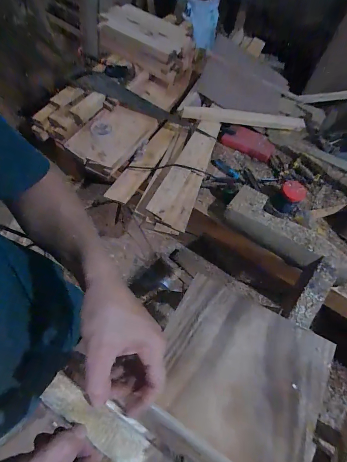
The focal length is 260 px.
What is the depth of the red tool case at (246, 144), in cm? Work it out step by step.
Edges: (221, 130), (274, 153)
Actual span ~ 27.0 cm
Span in the image = sqrt((274 - 221)**2 + (153 - 130)**2) = 58 px
Distance from the camera = focal length * actual span / span in the image = 260 * 27.0 / 58 = 121.0 cm
